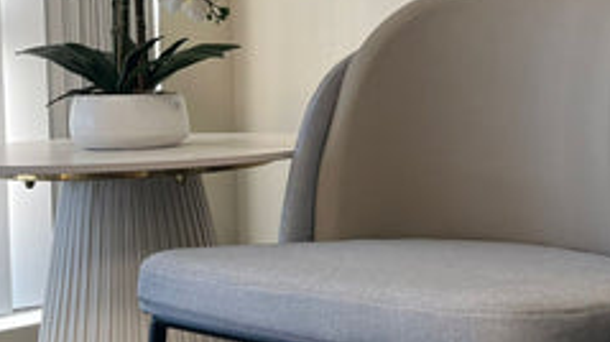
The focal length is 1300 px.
* **true length of the white ceramic planter pot at x=128, y=121:** 16 cm
* **the white ceramic planter pot at x=128, y=121 camera depth:** 174 cm
